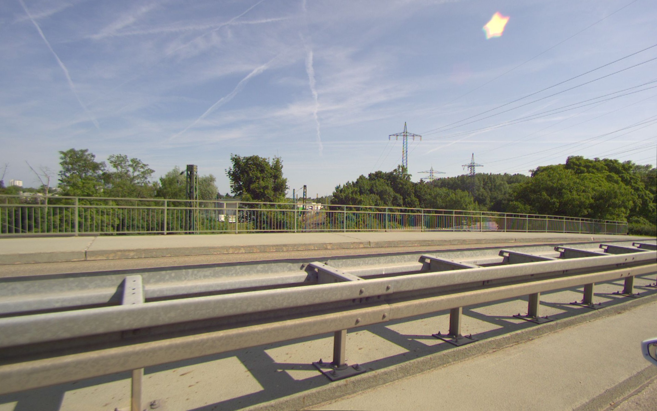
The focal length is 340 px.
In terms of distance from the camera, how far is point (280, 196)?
19.1m

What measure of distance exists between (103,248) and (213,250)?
263 centimetres

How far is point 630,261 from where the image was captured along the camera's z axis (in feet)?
15.0

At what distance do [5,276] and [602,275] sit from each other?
30.7 feet

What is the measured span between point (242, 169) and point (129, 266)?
12005 millimetres

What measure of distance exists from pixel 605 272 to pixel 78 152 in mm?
59333

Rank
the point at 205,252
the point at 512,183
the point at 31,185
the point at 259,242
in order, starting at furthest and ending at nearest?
the point at 31,185, the point at 512,183, the point at 259,242, the point at 205,252

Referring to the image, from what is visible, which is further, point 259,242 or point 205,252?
point 259,242

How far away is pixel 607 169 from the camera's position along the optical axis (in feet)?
150

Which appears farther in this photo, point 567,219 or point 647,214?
point 647,214

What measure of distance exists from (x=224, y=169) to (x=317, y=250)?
10.3 m

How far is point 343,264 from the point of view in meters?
8.00

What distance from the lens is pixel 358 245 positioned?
1236cm

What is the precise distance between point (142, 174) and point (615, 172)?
67.6m

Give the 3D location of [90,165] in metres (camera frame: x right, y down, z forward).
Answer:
(-34.64, -5.84, 48.49)

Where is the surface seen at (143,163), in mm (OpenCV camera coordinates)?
(-28891, -6535, 52010)

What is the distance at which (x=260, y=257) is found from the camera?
8866 mm

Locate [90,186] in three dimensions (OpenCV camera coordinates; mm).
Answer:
(-24378, -2119, 34106)

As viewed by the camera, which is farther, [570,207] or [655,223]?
[655,223]

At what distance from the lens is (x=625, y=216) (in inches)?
1723

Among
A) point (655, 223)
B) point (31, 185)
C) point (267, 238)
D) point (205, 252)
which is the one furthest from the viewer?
point (655, 223)

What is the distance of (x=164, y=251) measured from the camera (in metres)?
9.09

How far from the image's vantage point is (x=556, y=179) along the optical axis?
98.0 ft
